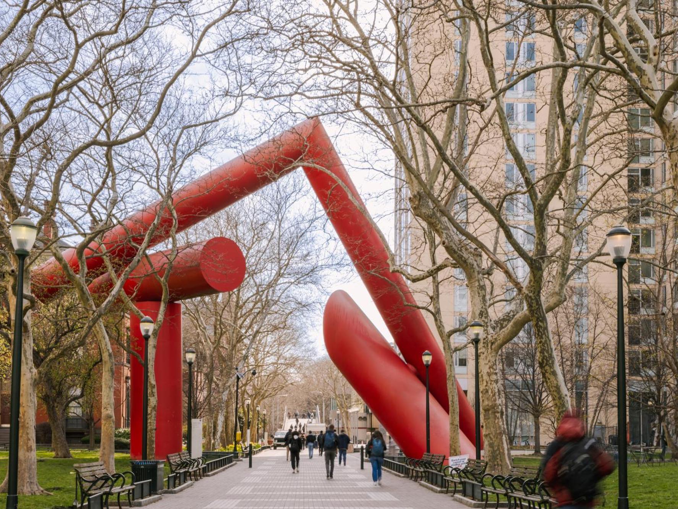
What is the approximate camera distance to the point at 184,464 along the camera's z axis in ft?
68.6

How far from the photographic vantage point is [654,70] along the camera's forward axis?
11.4m

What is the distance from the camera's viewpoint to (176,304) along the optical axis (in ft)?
89.8

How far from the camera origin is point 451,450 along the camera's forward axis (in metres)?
22.8

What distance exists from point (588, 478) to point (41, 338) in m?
24.6

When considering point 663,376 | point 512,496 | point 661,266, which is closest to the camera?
point 512,496

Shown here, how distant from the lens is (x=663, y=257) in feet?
98.4

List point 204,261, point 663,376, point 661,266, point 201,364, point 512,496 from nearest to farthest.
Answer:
1. point 512,496
2. point 661,266
3. point 204,261
4. point 663,376
5. point 201,364

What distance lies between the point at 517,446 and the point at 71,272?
4049 centimetres

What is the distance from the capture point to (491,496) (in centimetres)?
1665

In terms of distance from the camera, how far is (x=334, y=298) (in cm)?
2639

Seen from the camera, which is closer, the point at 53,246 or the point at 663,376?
the point at 53,246

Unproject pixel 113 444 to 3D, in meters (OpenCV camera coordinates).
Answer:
(-5.80, 4.88, 21.18)

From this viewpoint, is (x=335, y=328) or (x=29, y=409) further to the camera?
(x=335, y=328)

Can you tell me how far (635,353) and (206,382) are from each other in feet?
91.8

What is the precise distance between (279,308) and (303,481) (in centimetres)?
1647

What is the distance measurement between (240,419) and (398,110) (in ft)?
176

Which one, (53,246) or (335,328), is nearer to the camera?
(53,246)

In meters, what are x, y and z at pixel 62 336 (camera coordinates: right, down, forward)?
(-8.86, 2.63, 26.39)

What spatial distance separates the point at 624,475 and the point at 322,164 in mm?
15093

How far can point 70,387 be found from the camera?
1370 inches

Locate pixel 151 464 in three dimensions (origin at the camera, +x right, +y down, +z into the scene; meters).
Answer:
(-3.91, 4.38, 17.19)

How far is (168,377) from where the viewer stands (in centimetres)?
2651
